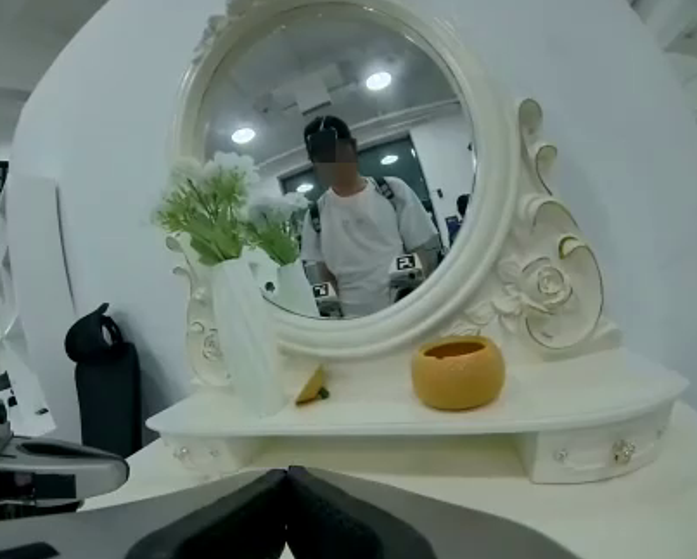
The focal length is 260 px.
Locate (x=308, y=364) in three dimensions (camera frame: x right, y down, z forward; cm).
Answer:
(-5.6, 12.2, 36.0)

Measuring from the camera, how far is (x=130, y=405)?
46.3 cm

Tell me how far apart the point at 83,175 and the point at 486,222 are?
4.271ft

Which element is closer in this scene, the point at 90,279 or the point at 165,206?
the point at 165,206

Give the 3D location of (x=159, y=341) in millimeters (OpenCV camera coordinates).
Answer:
(-510, 153, 580)

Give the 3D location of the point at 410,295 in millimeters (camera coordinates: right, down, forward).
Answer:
(80, 18, 339)

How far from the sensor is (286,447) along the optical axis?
1.141ft

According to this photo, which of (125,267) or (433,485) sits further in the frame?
(125,267)

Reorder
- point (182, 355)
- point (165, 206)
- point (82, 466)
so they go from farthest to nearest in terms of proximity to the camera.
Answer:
point (182, 355)
point (165, 206)
point (82, 466)

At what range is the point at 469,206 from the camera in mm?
326

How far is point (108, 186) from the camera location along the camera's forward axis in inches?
25.53

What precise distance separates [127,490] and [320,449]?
1.125 ft

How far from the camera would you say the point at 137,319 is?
61.1 centimetres

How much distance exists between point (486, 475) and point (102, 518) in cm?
33.7

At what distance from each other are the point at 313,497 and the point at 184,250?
463 millimetres

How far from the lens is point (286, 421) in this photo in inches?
10.93

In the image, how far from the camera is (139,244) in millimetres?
594

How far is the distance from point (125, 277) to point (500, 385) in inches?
36.20

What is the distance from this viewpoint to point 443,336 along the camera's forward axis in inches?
12.85

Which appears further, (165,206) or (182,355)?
(182,355)

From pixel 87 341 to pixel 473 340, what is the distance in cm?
96.5

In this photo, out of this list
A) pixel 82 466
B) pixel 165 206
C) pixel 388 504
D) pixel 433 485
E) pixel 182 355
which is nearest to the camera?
pixel 388 504

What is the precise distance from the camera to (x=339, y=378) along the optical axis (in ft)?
1.16
